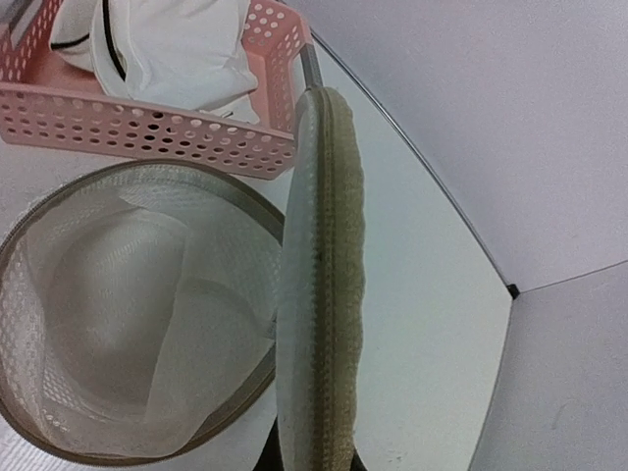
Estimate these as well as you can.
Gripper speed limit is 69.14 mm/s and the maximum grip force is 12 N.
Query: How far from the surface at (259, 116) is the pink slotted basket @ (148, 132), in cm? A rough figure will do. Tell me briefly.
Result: ~15 cm
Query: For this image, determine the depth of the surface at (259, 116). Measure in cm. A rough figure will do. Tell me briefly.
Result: Estimated at 35 cm.
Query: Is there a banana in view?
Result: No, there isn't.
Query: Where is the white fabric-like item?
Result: It is in the pink basket.
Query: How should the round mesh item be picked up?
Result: Grip it gently by its rim so the thin mesh isn't torn or crushed.
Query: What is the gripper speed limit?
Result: 69.14 mm/s
